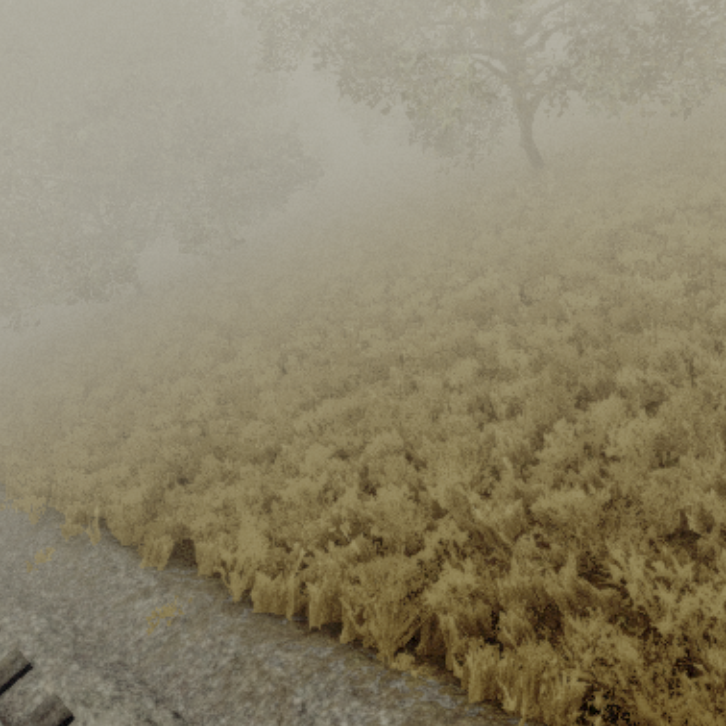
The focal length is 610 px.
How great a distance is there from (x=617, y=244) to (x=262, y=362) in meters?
7.54

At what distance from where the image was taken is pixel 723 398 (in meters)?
6.22

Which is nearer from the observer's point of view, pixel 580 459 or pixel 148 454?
pixel 580 459

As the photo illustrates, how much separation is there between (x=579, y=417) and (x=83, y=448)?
411 inches

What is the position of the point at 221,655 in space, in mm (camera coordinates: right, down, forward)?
(-1292, 2554, 5816)

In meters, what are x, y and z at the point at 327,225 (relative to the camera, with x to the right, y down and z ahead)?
(-1.70, -6.38, 27.51)

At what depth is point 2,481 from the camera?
43.6 feet

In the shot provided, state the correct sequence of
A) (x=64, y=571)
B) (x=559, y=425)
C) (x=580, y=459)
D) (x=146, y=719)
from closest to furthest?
(x=146, y=719)
(x=580, y=459)
(x=559, y=425)
(x=64, y=571)

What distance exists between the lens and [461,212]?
58.8 feet

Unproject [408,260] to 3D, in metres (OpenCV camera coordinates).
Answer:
(1.17, -2.87, 16.67)

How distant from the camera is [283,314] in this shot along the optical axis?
16.5 m

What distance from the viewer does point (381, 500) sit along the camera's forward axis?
7.15 m

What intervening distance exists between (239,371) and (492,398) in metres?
7.67

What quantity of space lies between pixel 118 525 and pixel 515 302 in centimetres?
744

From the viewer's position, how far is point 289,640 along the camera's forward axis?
583cm

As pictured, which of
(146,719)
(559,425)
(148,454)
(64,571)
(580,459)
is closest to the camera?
(146,719)

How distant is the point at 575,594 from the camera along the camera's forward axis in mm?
5444

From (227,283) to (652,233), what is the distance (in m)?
16.9

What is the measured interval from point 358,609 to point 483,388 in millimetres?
4226

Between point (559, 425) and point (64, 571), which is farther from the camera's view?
point (64, 571)

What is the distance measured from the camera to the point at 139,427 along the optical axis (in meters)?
12.7

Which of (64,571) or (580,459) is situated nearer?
(580,459)
